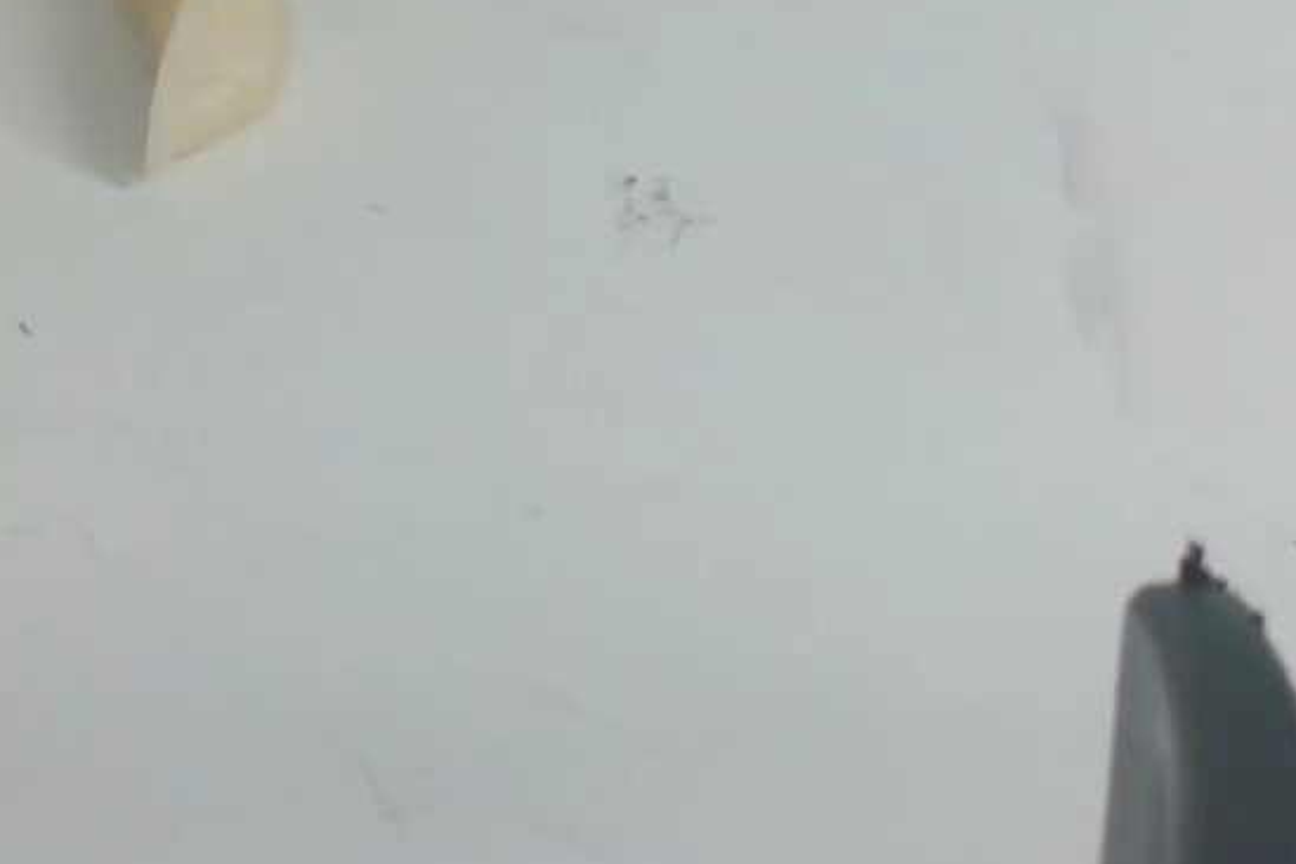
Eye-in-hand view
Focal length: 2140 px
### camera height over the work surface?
0.212 m

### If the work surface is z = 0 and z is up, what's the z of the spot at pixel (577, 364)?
0.000 m

